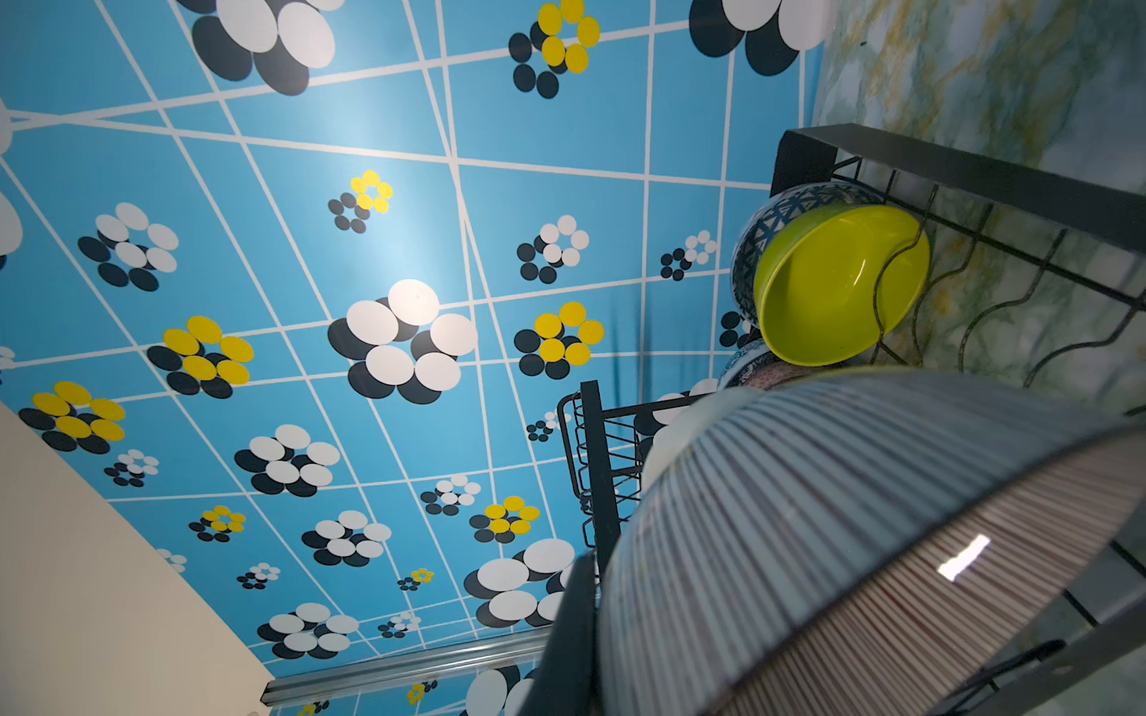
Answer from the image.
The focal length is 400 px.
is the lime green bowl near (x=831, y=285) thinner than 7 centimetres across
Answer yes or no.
No.
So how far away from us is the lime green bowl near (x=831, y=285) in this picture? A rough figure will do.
Approx. 31 centimetres.
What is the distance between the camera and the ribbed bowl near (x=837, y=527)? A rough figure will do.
Approx. 5 centimetres.
